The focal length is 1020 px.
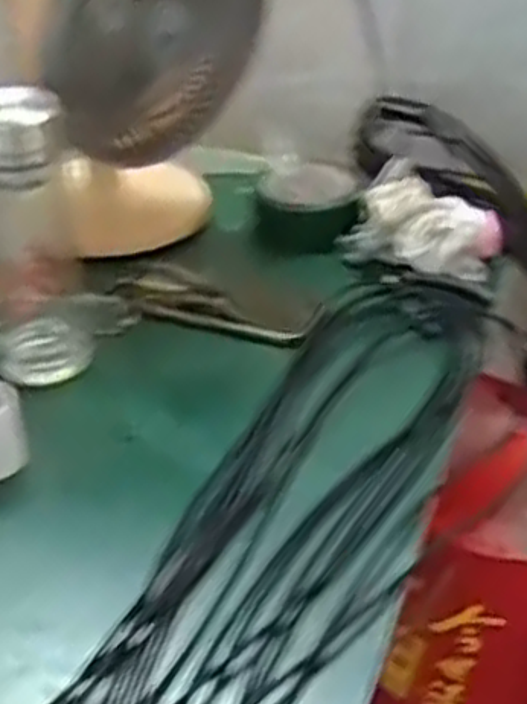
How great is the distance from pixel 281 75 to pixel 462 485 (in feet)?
1.626

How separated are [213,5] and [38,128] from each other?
0.248 metres

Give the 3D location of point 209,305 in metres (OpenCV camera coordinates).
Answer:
(-0.044, -0.038, 0.834)

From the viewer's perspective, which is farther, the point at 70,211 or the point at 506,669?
the point at 70,211

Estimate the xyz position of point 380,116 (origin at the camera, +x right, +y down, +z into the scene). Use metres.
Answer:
(0.118, -0.238, 1.034)

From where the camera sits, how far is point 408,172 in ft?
3.098

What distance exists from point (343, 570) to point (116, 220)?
0.524m

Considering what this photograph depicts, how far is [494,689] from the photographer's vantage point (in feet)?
2.688

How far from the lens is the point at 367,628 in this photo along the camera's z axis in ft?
1.827

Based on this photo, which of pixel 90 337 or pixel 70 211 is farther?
pixel 70 211

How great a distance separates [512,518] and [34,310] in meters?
0.490

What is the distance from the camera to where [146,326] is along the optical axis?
842 mm

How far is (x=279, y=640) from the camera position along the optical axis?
55.7cm

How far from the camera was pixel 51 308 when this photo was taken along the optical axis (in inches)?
31.69

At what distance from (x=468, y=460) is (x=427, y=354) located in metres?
0.222

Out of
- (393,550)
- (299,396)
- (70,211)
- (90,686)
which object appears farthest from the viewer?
(70,211)

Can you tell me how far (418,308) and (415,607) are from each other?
0.784 feet

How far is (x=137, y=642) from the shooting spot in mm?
558

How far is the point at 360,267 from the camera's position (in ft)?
2.925

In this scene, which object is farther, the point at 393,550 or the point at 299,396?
the point at 299,396

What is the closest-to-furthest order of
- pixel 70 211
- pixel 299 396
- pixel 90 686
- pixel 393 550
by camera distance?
pixel 90 686 → pixel 393 550 → pixel 299 396 → pixel 70 211

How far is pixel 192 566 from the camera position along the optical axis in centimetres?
60.3

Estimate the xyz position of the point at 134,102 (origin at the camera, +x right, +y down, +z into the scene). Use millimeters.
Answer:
(-110, -213, 884)
